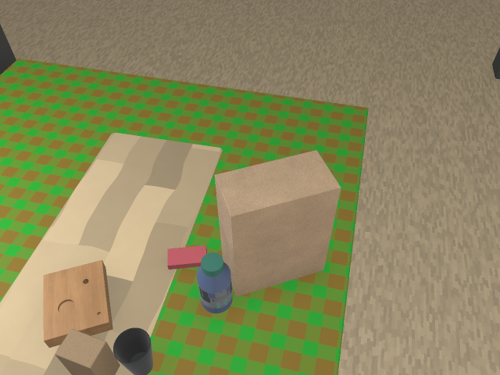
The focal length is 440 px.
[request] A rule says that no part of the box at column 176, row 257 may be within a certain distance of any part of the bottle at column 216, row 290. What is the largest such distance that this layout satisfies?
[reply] 3.6 centimeters
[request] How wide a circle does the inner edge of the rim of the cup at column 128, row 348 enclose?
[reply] 4.3 centimeters
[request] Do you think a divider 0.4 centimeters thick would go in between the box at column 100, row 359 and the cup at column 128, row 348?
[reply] yes
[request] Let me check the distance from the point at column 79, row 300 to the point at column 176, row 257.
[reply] 15.2 centimeters
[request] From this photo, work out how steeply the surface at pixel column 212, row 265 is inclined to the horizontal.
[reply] 0°
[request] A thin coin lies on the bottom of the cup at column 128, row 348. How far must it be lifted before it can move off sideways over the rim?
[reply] 5.7 centimeters
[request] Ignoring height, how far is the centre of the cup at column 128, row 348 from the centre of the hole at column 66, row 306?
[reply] 13.8 centimeters
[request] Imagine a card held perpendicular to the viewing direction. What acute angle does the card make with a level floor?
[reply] 43°
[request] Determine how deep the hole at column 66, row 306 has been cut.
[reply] 0.5 centimeters
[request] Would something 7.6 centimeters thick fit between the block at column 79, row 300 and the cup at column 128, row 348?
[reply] no
